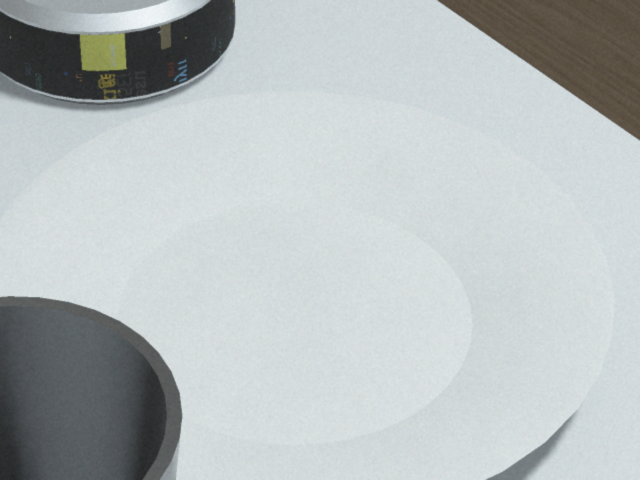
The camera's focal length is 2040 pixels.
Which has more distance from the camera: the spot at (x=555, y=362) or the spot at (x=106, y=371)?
The spot at (x=555, y=362)
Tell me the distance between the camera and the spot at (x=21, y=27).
Approximately 25 in
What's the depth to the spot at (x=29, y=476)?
Approximately 18 in
